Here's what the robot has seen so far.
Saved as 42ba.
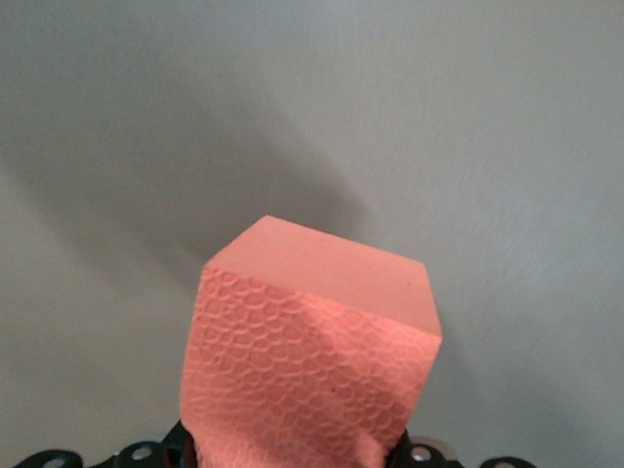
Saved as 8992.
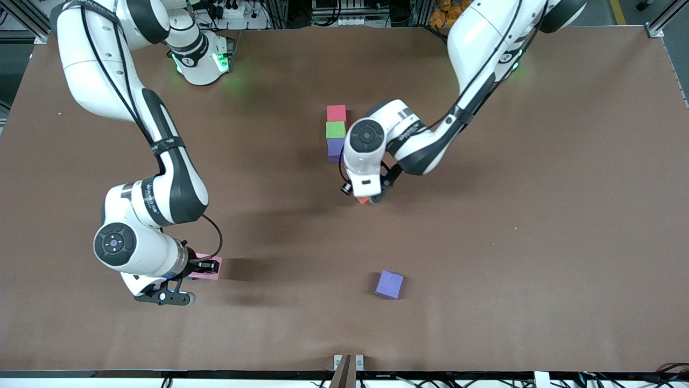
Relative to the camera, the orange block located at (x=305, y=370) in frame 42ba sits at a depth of 108 millimeters.
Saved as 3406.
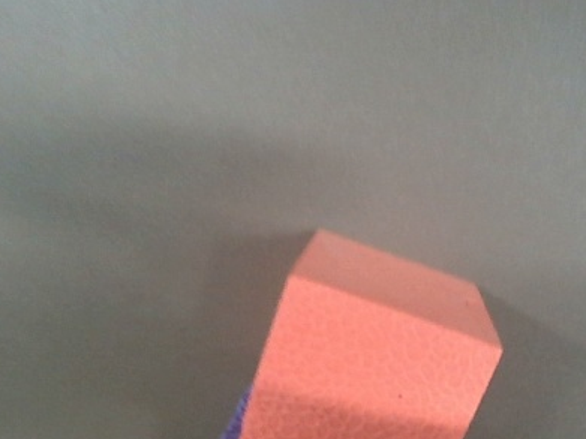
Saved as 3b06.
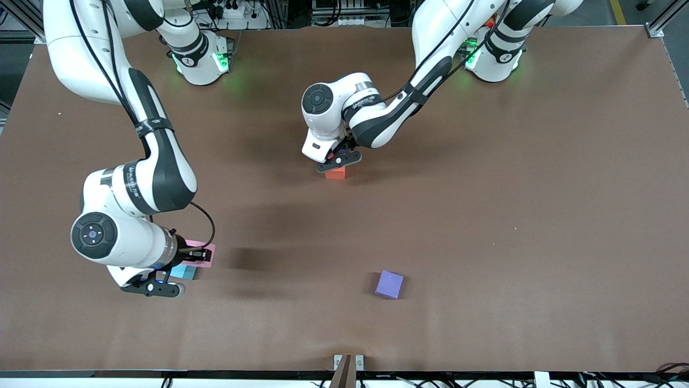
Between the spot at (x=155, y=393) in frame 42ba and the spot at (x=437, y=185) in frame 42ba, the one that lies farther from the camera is the spot at (x=155, y=393) in frame 42ba.
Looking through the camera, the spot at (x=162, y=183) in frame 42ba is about 223 millimeters away.
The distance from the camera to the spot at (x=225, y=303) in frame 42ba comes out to 107 millimeters.
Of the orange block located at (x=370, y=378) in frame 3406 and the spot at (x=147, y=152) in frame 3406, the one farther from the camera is the spot at (x=147, y=152) in frame 3406.
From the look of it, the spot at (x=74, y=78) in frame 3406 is 215 millimeters from the camera.
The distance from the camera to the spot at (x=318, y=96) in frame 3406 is 200 millimeters.
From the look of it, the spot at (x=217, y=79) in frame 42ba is 210 millimeters from the camera.
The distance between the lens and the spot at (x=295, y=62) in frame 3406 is 200 millimeters.
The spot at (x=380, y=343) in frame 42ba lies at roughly 104 millimeters from the camera.
